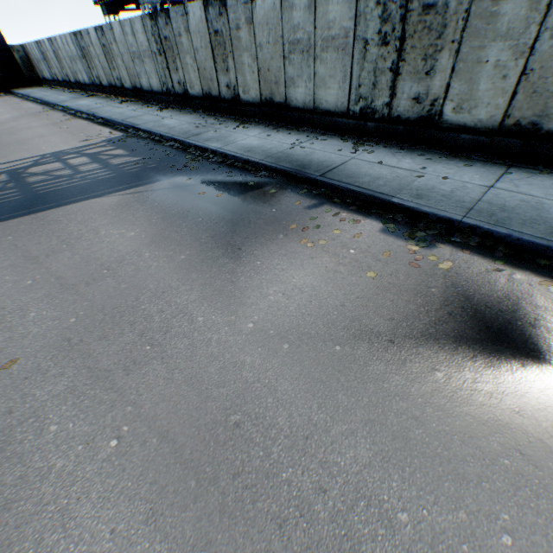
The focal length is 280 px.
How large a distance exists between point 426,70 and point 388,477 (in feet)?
25.2

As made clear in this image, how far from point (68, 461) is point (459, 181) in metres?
7.04

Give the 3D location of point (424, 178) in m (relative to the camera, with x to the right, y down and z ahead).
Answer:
(3.01, -1.99, 5.61)

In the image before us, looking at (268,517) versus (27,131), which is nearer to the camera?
(268,517)

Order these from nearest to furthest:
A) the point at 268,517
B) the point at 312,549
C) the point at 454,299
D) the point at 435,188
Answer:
the point at 312,549 → the point at 268,517 → the point at 454,299 → the point at 435,188

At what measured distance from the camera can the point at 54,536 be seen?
2.04 m

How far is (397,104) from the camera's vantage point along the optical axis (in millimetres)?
6848

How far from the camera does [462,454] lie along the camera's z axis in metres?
2.22

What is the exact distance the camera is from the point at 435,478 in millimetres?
2123

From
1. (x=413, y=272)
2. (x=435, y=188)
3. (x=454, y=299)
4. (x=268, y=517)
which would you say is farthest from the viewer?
(x=435, y=188)

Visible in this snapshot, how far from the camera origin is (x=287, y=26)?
25.6ft

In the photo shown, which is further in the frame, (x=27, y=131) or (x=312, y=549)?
(x=27, y=131)

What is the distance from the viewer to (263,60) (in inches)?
351

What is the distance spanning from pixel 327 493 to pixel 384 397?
0.97 meters

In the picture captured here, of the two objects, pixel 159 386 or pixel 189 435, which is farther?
pixel 159 386

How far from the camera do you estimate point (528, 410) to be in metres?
2.43

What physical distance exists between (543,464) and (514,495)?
1.26 ft

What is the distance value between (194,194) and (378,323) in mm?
4982

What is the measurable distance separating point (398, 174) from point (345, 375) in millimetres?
4755

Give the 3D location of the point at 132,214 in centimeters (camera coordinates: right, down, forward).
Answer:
(-303, -130, 583)

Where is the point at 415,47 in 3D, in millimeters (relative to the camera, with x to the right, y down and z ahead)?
(3035, -5001, 6051)

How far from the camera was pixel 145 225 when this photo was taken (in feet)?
17.8

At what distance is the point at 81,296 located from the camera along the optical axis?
4004mm
